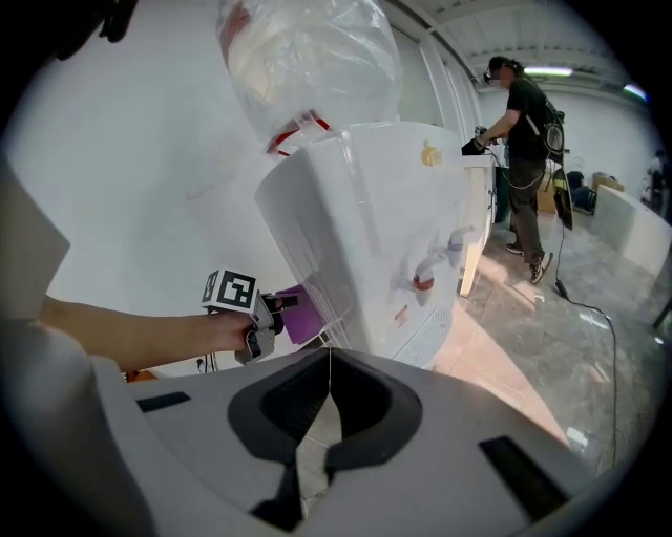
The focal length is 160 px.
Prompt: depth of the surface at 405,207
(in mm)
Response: Roughly 134 millimetres.

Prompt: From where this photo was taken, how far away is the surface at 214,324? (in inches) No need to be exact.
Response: The surface at 214,324 sits about 8 inches away.

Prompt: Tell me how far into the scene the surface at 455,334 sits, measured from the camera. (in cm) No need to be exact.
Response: It's about 67 centimetres away.

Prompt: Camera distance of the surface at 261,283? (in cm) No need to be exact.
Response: About 59 centimetres.

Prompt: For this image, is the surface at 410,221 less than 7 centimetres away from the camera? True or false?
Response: False.

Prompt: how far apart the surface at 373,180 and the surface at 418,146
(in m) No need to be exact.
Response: Roughly 0.08 metres in a straight line.

